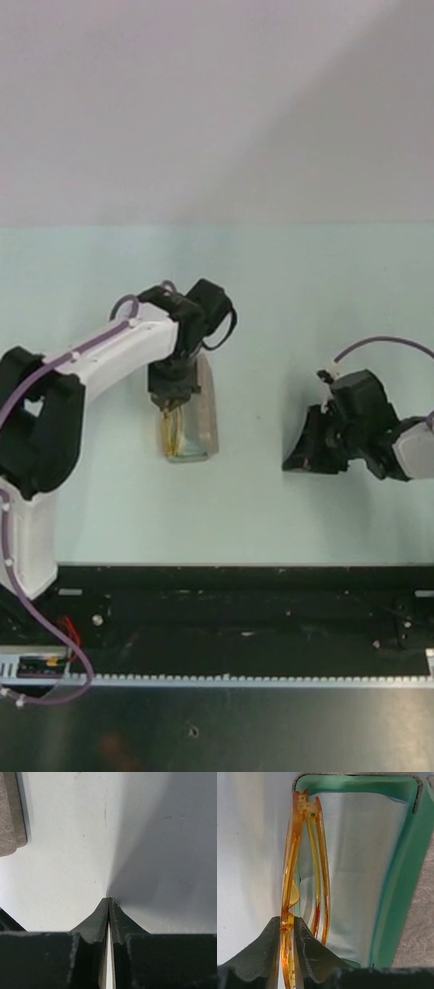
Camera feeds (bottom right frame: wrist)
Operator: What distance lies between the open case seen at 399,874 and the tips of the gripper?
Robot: 7.1 cm
